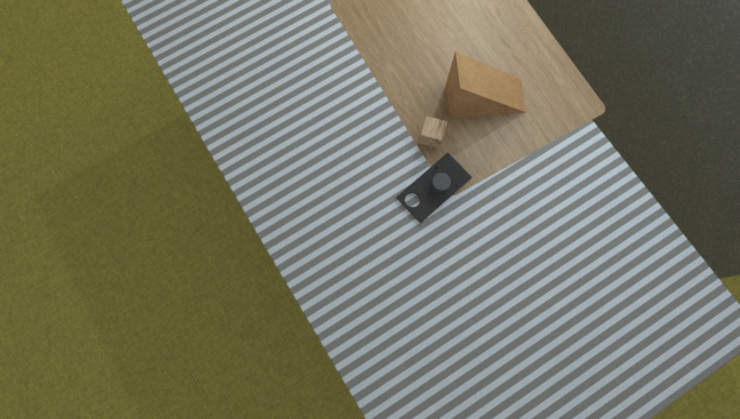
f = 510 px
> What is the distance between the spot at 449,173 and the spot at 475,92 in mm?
about 173 millimetres
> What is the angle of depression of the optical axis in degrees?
about 76 degrees
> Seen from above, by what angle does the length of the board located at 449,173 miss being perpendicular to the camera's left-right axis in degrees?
about 49 degrees
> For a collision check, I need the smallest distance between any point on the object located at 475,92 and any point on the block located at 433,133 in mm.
about 30 millimetres
